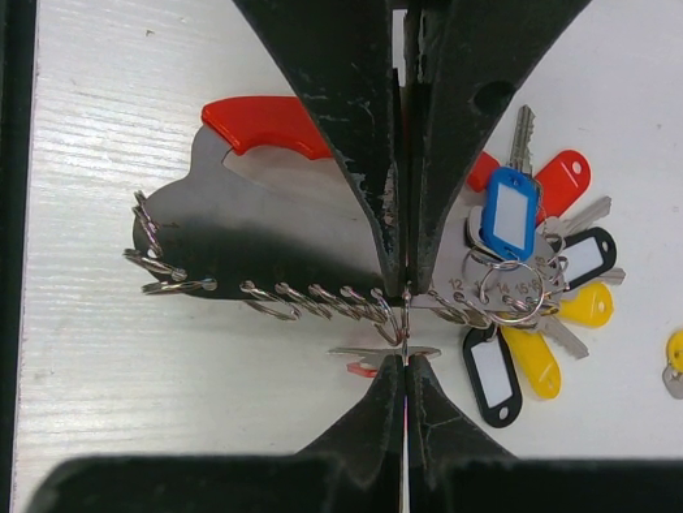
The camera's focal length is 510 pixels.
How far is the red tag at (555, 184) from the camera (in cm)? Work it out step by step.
Real span ~ 2.2 cm
Edge pixels: (541, 170), (573, 202)
Apparent span = sqrt((573 - 541)**2 + (202 - 170)**2) = 45 px
Depth = focal length * real span / apparent span = 510 * 2.2 / 45 = 24.9 cm
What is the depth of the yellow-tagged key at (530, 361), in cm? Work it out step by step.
Real span ~ 1.5 cm
Edge pixels: (519, 367), (549, 351)
Apparent span = sqrt((549 - 519)**2 + (367 - 351)**2) = 34 px
Depth = focal length * real span / apparent span = 510 * 1.5 / 34 = 22.5 cm
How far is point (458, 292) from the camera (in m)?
0.177
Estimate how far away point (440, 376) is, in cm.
21.6
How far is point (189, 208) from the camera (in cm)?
14.8
